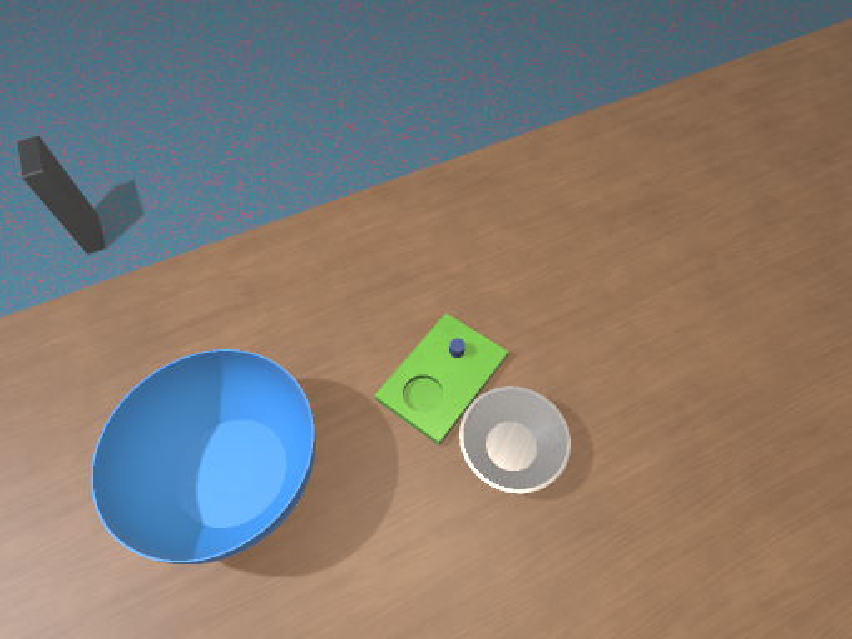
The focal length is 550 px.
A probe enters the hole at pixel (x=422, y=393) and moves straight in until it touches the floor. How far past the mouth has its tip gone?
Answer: about 0.3 inches
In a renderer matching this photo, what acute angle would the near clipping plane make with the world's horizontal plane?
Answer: about 32°
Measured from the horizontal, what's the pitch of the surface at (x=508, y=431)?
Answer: about 1°
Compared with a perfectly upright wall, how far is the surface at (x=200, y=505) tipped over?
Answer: about 90°
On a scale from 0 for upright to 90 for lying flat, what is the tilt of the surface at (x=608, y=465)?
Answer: about 90°
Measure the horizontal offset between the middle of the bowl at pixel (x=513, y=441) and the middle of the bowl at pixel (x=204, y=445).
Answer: about 9.4 inches
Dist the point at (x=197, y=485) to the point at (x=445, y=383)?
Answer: about 9.0 inches
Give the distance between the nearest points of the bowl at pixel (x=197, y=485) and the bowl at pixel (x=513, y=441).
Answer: about 4.6 inches
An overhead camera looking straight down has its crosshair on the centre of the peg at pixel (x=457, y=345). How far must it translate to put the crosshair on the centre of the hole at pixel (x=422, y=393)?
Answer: about 2.1 inches
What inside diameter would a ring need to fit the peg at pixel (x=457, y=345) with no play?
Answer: about 0.6 inches
